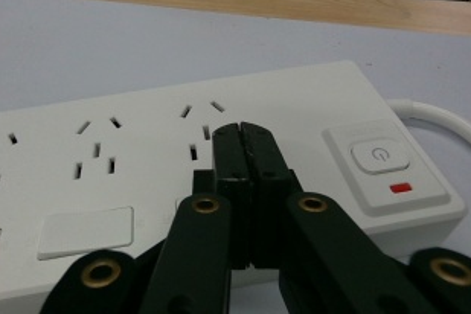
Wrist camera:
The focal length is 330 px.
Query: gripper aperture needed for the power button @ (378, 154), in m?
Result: 0.018 meters
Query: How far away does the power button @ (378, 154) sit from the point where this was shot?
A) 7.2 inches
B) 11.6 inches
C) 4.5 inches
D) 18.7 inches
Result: C
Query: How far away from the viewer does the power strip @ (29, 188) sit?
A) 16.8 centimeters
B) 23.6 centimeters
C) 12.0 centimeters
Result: C
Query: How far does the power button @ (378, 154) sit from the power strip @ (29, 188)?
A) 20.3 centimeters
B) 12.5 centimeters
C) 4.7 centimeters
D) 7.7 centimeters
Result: B
